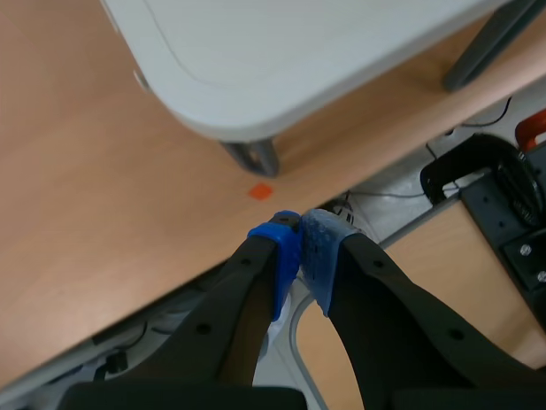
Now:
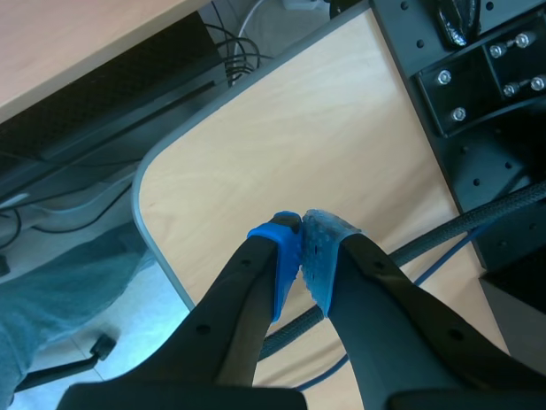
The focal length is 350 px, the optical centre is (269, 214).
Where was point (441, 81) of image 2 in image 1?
[523, 252]
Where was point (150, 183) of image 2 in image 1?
[305, 322]
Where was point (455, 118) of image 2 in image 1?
[540, 278]
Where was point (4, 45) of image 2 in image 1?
[215, 230]
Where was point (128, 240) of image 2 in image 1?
hidden
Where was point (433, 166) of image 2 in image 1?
[526, 313]
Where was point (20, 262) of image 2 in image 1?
[135, 358]
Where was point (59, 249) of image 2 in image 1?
hidden
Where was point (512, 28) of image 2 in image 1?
out of view
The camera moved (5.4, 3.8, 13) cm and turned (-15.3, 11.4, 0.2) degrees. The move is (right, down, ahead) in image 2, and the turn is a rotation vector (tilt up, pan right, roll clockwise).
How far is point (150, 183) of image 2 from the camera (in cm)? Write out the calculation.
Match in image 1: (305, 322)
Lens distortion: small
With the camera's turn undone = (305, 322) rotated by (15.3, -11.4, -0.2) degrees = (235, 225)
Disparity in x = 235 - 150 = 85 px
Pixels from centre = 235 - 269 = -34 px
Depth = (focal length * move right - pixels from centre * move ahead) / disparity = (350 * 5.4 - (-34) * 13) / 85 = (1890 - (-442)) / 85 = 2332 / 85 = 27.4 cm
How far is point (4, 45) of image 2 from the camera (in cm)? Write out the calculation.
Match in image 1: (215, 230)
Lens distortion: small
With the camera's turn undone = (215, 230) rotated by (15.3, -11.4, -0.2) degrees = (138, 134)
Disparity in x = 138 - 4 = 134 px
Pixels from centre = 138 - 269 = -131 px
Depth = (focal length * move right - pixels from centre * move ahead) / disparity = (350 * 5.4 - (-131) * 13) / 134 = (1890 - (-1703)) / 134 = 3593 / 134 = 26.8 cm
